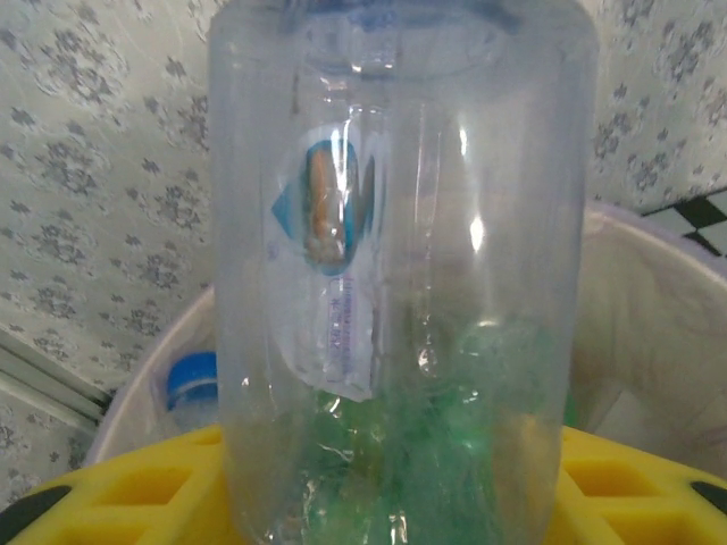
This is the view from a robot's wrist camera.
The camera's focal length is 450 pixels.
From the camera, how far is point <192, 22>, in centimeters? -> 29.3
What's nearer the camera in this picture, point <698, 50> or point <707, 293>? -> point <707, 293>
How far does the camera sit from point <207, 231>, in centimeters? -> 42.1
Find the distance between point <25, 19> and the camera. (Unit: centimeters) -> 27.5
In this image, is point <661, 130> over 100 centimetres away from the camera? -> Nope
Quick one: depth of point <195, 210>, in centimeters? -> 40.1
